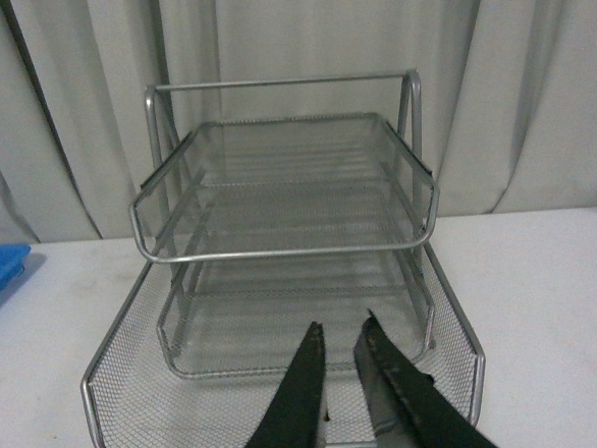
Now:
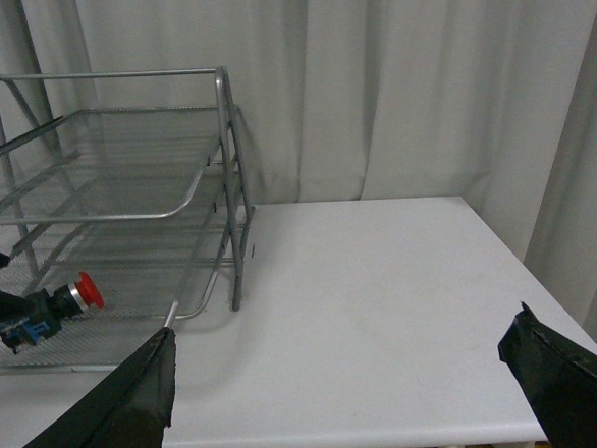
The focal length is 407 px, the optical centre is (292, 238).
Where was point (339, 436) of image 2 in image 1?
out of view
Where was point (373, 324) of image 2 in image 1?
hidden
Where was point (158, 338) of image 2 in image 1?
on the gripper
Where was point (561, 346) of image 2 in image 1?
on the gripper
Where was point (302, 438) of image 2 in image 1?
out of view
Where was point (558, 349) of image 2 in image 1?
on the gripper
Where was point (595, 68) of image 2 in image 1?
out of view
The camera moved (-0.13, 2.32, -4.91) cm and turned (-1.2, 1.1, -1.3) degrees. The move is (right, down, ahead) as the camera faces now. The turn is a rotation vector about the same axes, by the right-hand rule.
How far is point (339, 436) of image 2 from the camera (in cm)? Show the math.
Match in image 1: out of view, so can't triangulate
Depth ~ 35.7 cm
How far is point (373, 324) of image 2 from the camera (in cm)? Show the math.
Match in image 1: hidden, so can't triangulate
Depth ~ 48.1 cm
